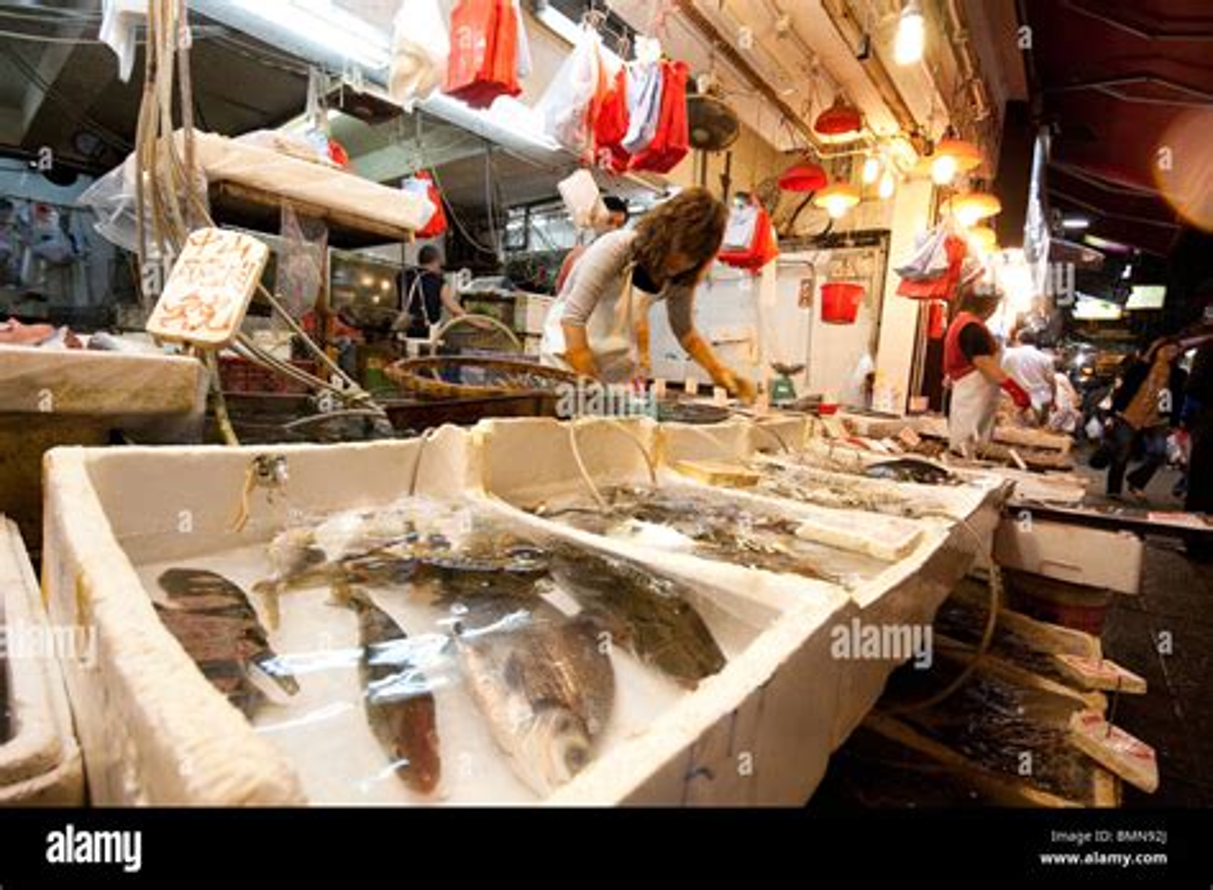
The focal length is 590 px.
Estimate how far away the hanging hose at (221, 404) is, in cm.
161.0
